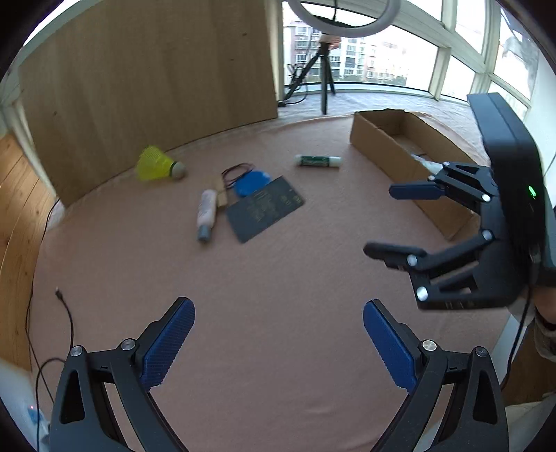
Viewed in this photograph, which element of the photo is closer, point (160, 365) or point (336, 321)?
point (160, 365)

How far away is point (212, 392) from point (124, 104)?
46.9 cm

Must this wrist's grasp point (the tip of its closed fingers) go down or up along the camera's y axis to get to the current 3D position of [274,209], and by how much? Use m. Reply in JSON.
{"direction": "up", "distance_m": 0.069}

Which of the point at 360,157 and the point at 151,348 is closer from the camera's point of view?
the point at 151,348

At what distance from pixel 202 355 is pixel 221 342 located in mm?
24

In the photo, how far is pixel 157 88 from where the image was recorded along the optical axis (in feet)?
0.914

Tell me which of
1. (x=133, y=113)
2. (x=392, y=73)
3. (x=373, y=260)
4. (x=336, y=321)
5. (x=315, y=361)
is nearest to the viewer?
(x=315, y=361)

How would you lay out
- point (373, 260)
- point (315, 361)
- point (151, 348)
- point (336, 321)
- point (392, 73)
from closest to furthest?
point (151, 348) → point (315, 361) → point (336, 321) → point (373, 260) → point (392, 73)

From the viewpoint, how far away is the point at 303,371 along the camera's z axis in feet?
0.534

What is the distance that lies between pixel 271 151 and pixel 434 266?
30.5 centimetres

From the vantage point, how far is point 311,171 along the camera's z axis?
30.9 centimetres

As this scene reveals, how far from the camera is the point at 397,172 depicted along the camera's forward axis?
0.925 feet

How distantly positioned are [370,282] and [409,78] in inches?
39.28

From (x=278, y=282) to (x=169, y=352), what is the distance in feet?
0.485

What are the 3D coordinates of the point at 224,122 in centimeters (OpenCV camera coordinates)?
(-11.3, -23.7, 38.7)

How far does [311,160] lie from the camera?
30.8cm

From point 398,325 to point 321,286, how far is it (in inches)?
5.21

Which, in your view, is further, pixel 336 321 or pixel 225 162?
pixel 225 162

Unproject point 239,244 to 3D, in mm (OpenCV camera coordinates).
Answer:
(-45, 8, 240)

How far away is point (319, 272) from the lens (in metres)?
0.218

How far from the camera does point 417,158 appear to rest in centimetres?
31.4

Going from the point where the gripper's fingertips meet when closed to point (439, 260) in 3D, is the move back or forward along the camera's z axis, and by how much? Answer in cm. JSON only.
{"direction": "back", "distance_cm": 1.9}

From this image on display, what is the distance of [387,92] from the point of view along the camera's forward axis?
2.012ft

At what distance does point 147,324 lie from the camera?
7.26 inches

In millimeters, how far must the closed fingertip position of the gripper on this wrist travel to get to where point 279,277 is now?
86

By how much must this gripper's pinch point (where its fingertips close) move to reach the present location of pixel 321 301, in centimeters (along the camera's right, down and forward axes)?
(4.1, 2.8, 6.9)

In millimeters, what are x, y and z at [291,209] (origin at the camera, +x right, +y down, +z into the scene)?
(15, -34, 265)
